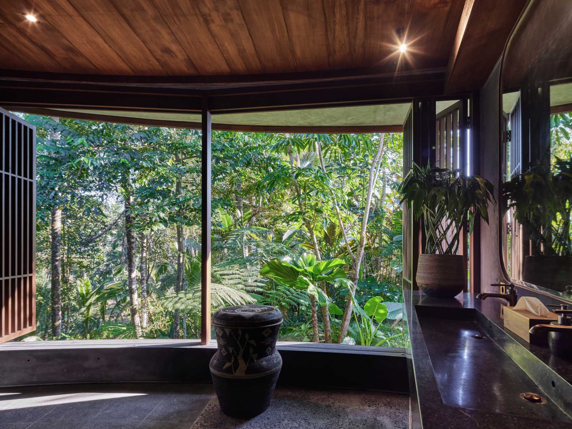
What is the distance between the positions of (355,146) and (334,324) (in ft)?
9.39

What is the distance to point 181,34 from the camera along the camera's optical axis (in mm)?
2074

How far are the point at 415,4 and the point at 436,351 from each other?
1.59 metres

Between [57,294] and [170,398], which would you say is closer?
[170,398]

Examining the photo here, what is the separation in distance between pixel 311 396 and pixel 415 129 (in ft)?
6.39

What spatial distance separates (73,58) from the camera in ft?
7.89

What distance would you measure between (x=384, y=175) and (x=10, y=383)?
5679 mm

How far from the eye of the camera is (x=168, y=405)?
91.5 inches

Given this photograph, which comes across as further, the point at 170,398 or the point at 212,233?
the point at 212,233

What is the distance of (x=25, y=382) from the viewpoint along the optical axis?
259 cm

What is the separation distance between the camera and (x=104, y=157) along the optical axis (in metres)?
5.36

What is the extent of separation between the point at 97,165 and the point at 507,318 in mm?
5657

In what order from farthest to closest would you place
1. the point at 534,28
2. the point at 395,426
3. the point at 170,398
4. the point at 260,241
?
the point at 260,241
the point at 170,398
the point at 395,426
the point at 534,28

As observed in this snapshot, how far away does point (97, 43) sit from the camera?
219 centimetres

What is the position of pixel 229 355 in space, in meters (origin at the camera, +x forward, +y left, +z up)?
(2.12, 0.33, -0.83)

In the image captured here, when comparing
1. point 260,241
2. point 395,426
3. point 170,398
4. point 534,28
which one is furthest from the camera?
point 260,241

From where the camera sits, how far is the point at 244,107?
2.80 metres

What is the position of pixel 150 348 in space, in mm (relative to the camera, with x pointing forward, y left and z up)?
(2643, 1000, -985)

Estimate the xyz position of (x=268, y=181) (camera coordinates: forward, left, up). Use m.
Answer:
(5.13, 0.25, 0.47)

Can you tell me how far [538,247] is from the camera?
1.15 metres

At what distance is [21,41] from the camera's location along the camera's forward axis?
86.0 inches

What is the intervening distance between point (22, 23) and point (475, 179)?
2530mm

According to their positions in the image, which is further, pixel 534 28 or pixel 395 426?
pixel 395 426
